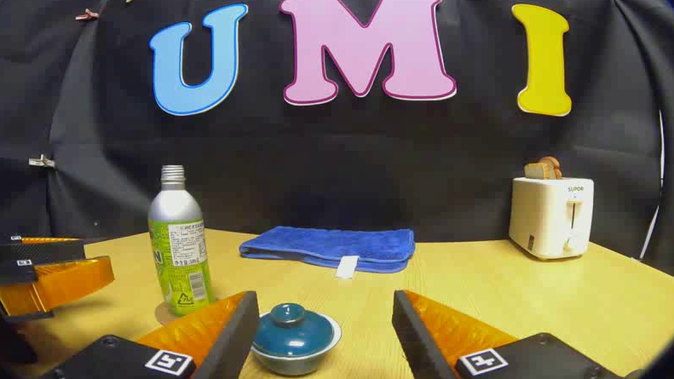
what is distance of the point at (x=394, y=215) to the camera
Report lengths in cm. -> 59.7 centimetres
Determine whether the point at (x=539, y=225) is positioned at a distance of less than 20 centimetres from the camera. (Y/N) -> N
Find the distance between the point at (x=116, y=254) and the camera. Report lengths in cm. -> 43.9 centimetres
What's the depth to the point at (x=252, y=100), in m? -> 0.580 metres
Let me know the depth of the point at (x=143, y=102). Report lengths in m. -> 0.630 metres
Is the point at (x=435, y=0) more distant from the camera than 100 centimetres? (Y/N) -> N
